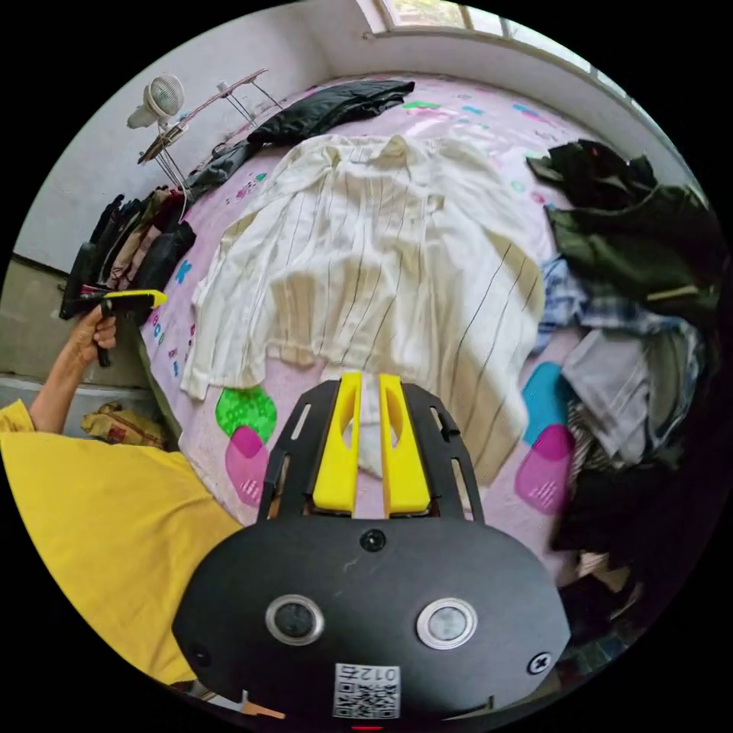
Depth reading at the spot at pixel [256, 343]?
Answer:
0.294 m.
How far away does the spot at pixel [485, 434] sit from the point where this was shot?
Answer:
0.187 m.
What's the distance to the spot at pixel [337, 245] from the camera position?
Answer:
0.291 m.
